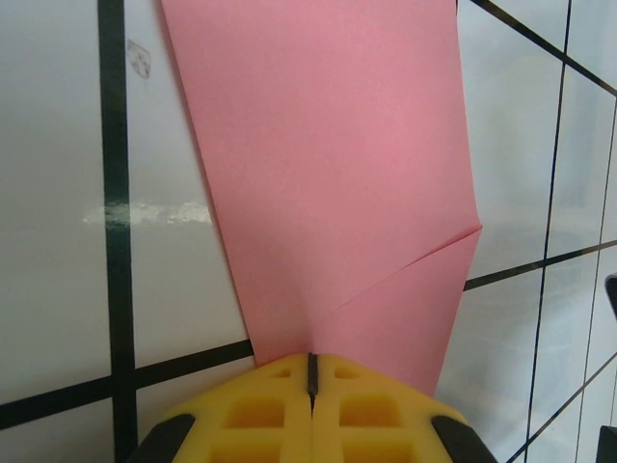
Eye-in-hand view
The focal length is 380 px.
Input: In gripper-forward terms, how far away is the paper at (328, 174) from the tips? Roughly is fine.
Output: The paper at (328, 174): 0.02 m.
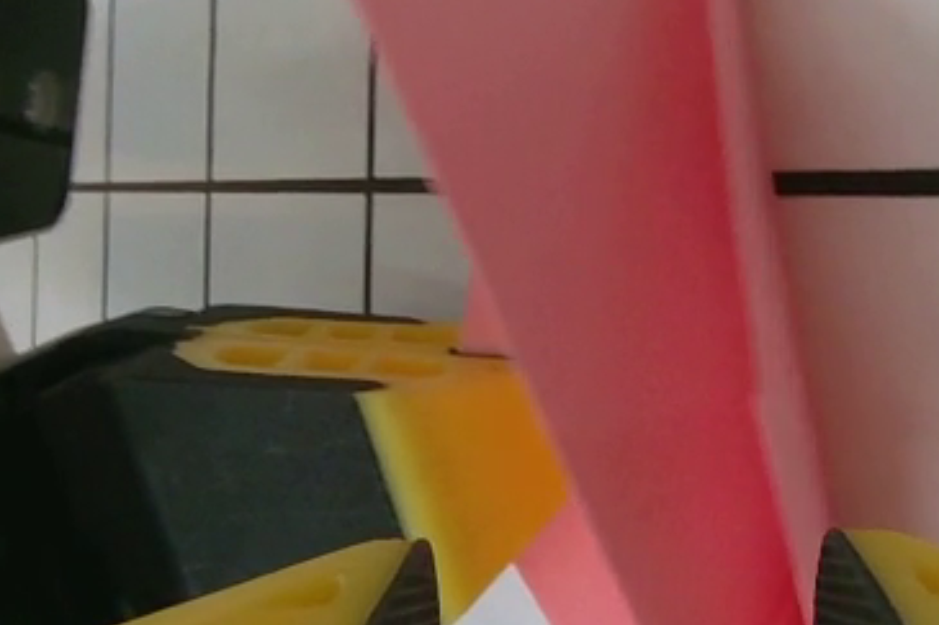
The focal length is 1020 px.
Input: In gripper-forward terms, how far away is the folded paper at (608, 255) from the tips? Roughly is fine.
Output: The folded paper at (608, 255): 0.04 m.
